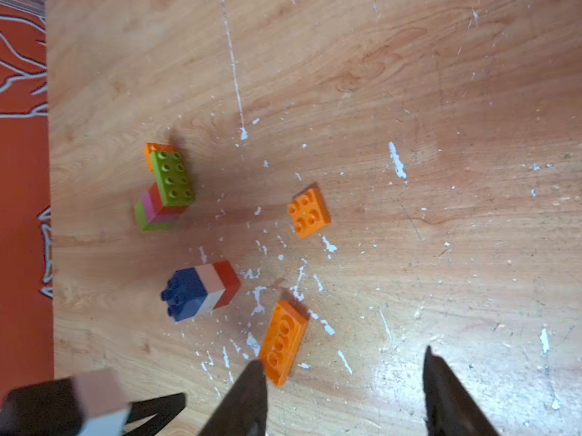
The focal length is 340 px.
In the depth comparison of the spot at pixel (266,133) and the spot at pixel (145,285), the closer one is the spot at pixel (266,133).
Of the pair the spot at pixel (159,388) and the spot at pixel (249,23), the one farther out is the spot at pixel (159,388).
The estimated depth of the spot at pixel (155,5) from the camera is 46.3 cm.
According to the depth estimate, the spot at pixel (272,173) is 33.1 cm from the camera.
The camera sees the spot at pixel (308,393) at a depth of 31.4 cm.
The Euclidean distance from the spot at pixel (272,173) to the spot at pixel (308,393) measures 18.8 cm.
